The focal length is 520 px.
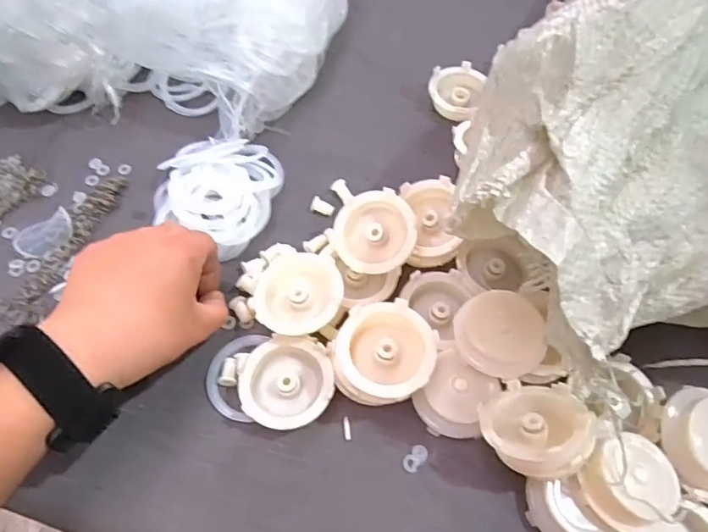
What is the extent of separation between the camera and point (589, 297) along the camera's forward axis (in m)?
0.211

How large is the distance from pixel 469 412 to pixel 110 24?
372 mm

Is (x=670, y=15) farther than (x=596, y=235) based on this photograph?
Yes

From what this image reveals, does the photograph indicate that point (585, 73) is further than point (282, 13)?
No

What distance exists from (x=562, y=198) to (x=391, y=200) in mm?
146

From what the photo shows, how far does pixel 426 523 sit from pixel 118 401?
193mm

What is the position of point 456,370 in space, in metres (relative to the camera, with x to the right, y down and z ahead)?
(0.061, 0.062, 0.309)

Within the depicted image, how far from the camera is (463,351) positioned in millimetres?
309

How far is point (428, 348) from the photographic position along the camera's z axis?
291 millimetres

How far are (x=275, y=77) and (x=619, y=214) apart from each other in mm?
280

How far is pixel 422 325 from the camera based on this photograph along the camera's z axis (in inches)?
11.68

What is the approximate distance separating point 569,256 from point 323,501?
192mm

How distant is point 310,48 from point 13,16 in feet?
0.688

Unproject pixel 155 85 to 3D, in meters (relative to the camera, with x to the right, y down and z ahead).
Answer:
(-0.166, -0.150, 0.434)

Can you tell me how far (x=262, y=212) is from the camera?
36.9 cm

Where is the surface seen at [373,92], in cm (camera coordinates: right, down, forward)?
(1.7, -15.3, 45.8)

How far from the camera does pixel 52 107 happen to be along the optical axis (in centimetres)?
42.4

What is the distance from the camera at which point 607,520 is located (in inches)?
10.55

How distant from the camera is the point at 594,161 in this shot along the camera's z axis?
8.41 inches

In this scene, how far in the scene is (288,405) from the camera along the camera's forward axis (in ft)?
1.011

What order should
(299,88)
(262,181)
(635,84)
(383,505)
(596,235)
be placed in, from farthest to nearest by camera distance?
(299,88) > (262,181) > (383,505) > (635,84) > (596,235)

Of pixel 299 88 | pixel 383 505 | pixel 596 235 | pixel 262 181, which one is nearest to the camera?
pixel 596 235
